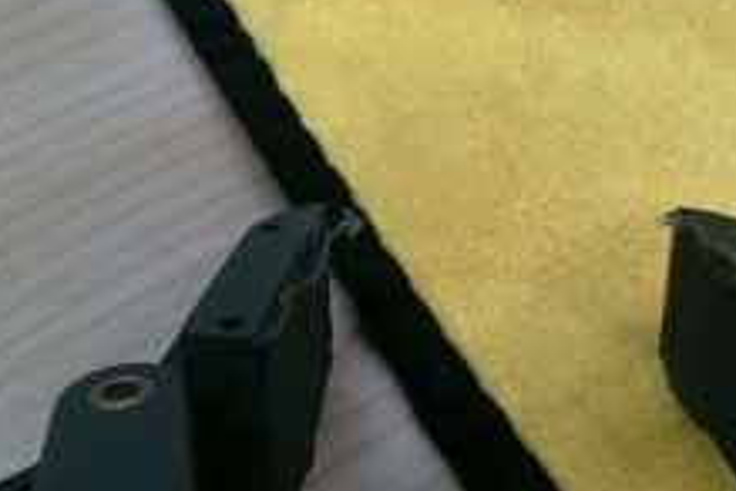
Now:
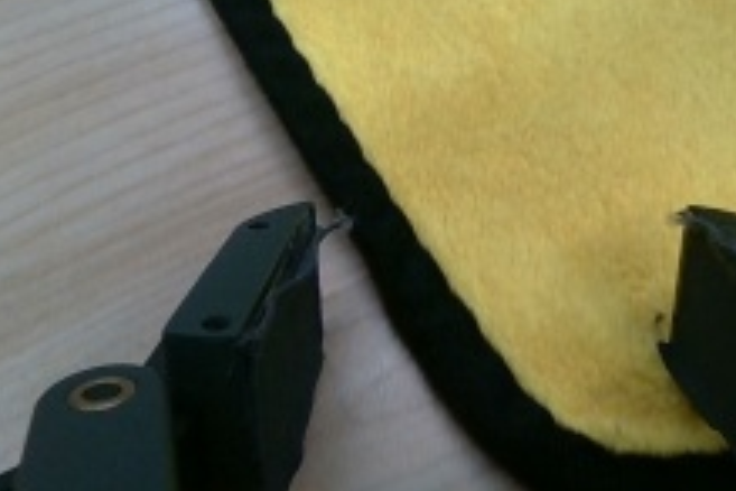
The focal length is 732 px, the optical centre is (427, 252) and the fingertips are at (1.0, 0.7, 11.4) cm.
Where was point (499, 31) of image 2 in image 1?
[512, 97]
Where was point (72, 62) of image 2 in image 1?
[74, 155]
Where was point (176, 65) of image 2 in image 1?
[183, 153]
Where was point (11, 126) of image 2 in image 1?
[16, 230]
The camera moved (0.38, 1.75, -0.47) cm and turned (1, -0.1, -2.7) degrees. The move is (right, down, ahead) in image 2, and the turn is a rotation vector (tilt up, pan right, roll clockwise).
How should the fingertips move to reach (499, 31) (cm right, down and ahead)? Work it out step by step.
Match in image 1: (512, 97)
Lens distortion: small
With the camera's turn undone = (512, 97) rotated by (-1, 0.1, 2.7) degrees = (520, 114)
Parallax in y = 114 − 31 = 83 px
Pixels from centre = 114 − 252 = -138 px
Depth = (focal length × move down − pixels from centre × move ahead) / parallax = (732 × 1.75 − (-138) × (-0.47)) / 83 = (1281 − 64.86) / 83 = 1216.14 / 83 = 14.7 cm
Right of the camera = (x − centre x) × depth / focal length = (499 − 427) × 14.7 / 732 = 1.4 cm
Down from the camera = (y − centre y) × depth / focal length = (31 − 252) × 14.7 / 732 = -4.4 cm
Offset = (right, down, depth) − fingertips = (1.4, -4.4, 14.7) − (1.0, 0.7, 11.4) = (0.4, -5.1, 3.3) cm
Would closing now pinch that exact spot? no
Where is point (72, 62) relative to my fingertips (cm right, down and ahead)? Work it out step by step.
Match in image 1: (74, 155)
Lens distortion: small
With the camera's turn undone = (74, 155) rotated by (-1, 0.1, 2.7) degrees = (81, 152)
Parallax in y = 152 − 62 = 90 px
Pixels from centre = 152 − 252 = -100 px
Depth = (focal length × move down − pixels from centre × move ahead) / parallax = (732 × 1.75 − (-100) × (-0.47)) / 90 = (1281 − 47) / 90 = 1234 / 90 = 13.7 cm
Right of the camera = (x − centre x) × depth / focal length = (72 − 427) × 13.7 / 732 = -6.6 cm
Down from the camera = (y − centre y) × depth / focal length = (62 − 252) × 13.7 / 732 = -3.6 cm
Offset = (right, down, depth) − fingertips = (-6.6, -3.6, 13.7) − (1.0, 0.7, 11.4) = (-7.6, -4.3, 2.3) cm
Would closing now pinch that exact spot? no
